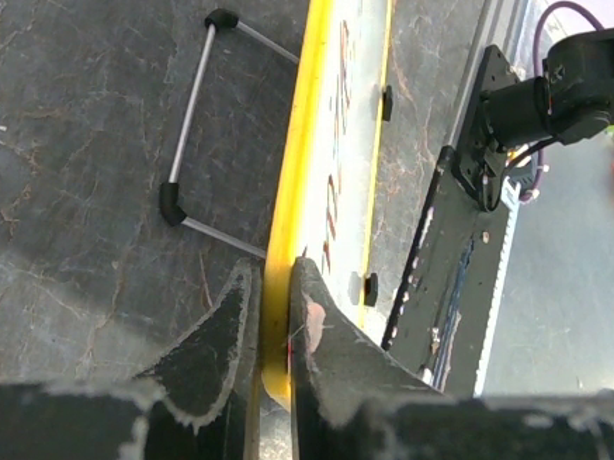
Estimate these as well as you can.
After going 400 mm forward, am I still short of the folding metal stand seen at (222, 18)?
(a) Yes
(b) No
(b) No
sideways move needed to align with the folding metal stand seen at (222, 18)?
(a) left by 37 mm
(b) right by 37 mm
(a) left by 37 mm
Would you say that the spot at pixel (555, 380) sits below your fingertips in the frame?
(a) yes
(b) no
(a) yes
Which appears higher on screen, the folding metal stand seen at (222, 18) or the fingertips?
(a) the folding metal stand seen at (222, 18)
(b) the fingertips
(a) the folding metal stand seen at (222, 18)
